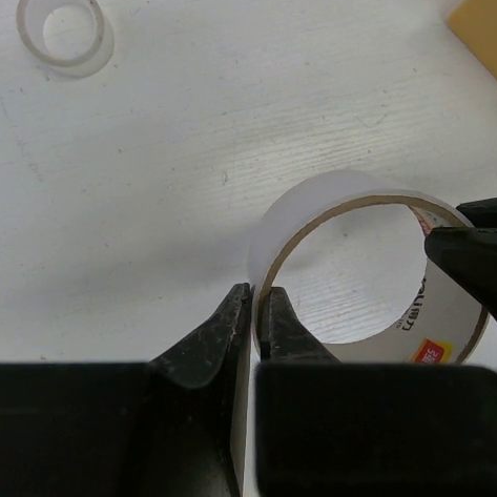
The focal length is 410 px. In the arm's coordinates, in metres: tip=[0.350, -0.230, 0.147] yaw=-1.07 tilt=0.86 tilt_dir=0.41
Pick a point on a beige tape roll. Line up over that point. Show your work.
Beige tape roll: at (441, 328)
Where the gripper would land: (260, 295)
Offset right in the picture ~ 0.069 m
Offset up in the picture ~ -0.013 m
Picture right, in the arm's axes = (cos(yaw), sin(yaw)) = (cos(-1.07), sin(-1.07)) = (0.480, -0.877)
Picture up, in the arm's axes = (-sin(yaw), cos(yaw)) = (0.877, 0.480)
Move = offset right * picture right + offset up * picture up = 0.069 * (0.480, -0.877) + (-0.013) * (0.877, 0.480) = (0.022, -0.067) m
Goal = tip + move = (0.350, -0.230) + (0.022, -0.067) = (0.372, -0.297) m
Distance to move = sqrt(0.022**2 + (-0.067)**2) = 0.071 m
Lined up before moving (within 0.02 m)? 0.071 >= 0.02, so no
